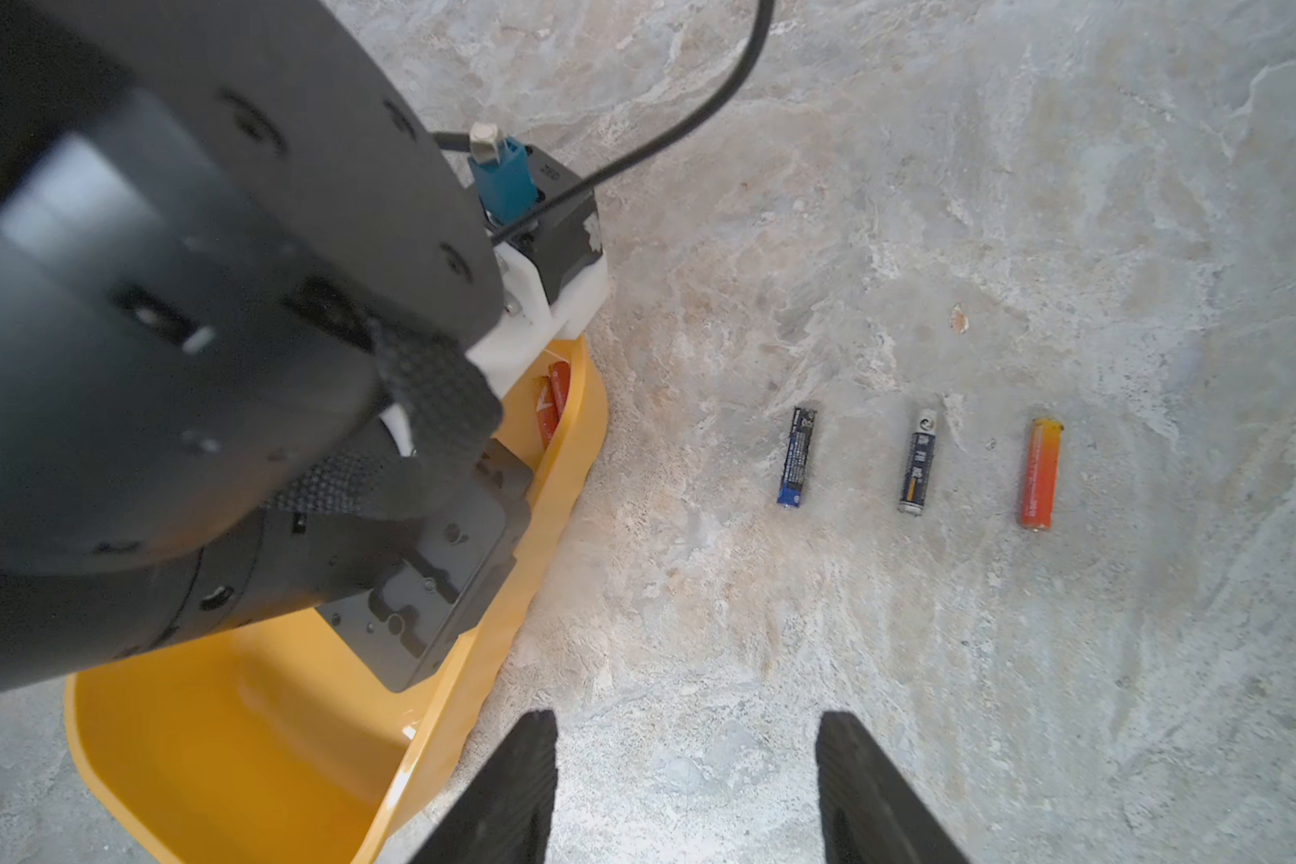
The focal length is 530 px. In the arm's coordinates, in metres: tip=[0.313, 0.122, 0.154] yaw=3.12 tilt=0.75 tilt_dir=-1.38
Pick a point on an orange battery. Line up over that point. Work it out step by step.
Orange battery: at (1044, 453)
Going straight down, the gripper lands at: (752, 645)
Error right in the picture ≈ 0.122 m
Error up in the picture ≈ 0.074 m
Picture right, in the arm's axes = (cos(yaw), sin(yaw)) = (cos(3.12), sin(3.12)) = (-1.000, 0.022)
Picture up, in the arm's axes = (-sin(yaw), cos(yaw)) = (-0.022, -1.000)
Move = error right × picture right + error up × picture up = 0.122 × (-1.000, 0.022) + 0.074 × (-0.022, -1.000) = (-0.124, -0.071) m
Goal = tip + move = (0.313, 0.122) + (-0.124, -0.071) = (0.189, 0.051) m
Length of the move = √((-0.124)² + (-0.071)²) = 0.143 m
Lined up already (within 0.02 m)? 0.143 ≥ 0.02, so no
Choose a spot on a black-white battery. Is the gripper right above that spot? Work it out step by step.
Black-white battery: at (924, 439)
Going straight down, the gripper lands at: (752, 645)
Error right in the picture ≈ 0.076 m
Error up in the picture ≈ 0.081 m
Picture right, in the arm's axes = (cos(yaw), sin(yaw)) = (cos(3.12), sin(3.12)) = (-1.000, 0.022)
Picture up, in the arm's axes = (-sin(yaw), cos(yaw)) = (-0.022, -1.000)
Move = error right × picture right + error up × picture up = 0.076 × (-1.000, 0.022) + 0.081 × (-0.022, -1.000) = (-0.078, -0.079) m
Goal = tip + move = (0.313, 0.122) + (-0.078, -0.079) = (0.235, 0.043) m
Length of the move = √((-0.078)² + (-0.079)²) = 0.111 m
Lined up (within 0.02 m)? 0.111 ≥ 0.02, so no
